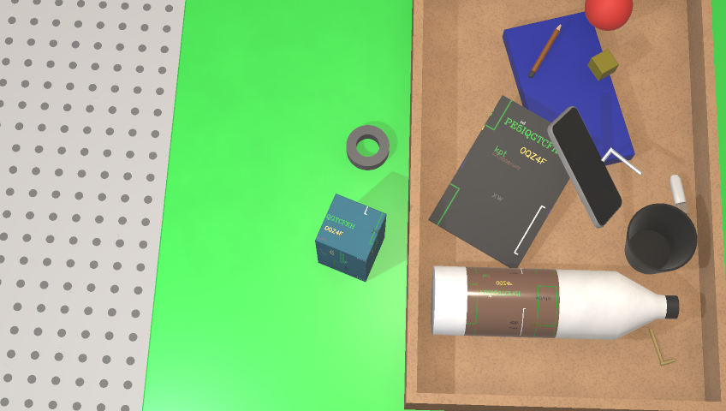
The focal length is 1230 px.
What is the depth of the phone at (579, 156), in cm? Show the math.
Actual span ≈ 15.2 cm
Edge pixels: (559, 115), (610, 217)
Span in pixels = sqrt((610 - 559)^2 + (217 - 115)^2) = 114 px
Distance = focal length * actual span / span in pixels = 1230 * 15.2 / 114 = 164.0 cm
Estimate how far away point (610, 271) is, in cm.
157.0
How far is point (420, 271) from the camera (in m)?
1.63
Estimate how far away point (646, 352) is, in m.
1.60
